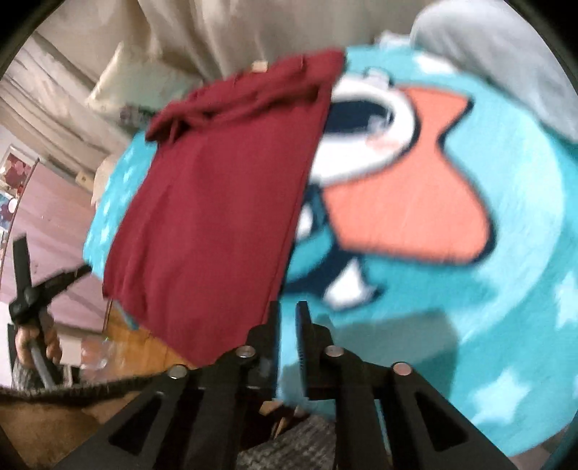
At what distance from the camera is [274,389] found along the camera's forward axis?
0.062 meters

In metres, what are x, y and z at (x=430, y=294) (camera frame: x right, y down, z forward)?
(0.097, 0.033, 0.122)

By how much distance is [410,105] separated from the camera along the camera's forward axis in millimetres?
189

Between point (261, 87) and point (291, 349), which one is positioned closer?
point (291, 349)

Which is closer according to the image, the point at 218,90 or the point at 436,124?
the point at 436,124

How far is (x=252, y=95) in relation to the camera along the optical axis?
0.901 ft

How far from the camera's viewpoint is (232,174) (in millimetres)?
246

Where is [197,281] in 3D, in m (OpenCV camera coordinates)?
(-0.085, 0.036, 0.205)

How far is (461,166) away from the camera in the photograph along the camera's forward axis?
14.3cm

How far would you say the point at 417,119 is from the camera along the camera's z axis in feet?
0.588

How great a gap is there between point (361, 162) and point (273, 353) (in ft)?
0.589

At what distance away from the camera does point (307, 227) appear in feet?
0.609

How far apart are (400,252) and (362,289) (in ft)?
0.127

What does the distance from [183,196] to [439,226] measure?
28.7cm

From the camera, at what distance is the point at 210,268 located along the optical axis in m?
0.205

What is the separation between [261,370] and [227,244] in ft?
0.505

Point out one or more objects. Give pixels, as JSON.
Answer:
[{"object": "blanket", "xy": [506, 203]}, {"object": "grey pillow", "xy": [506, 62]}]
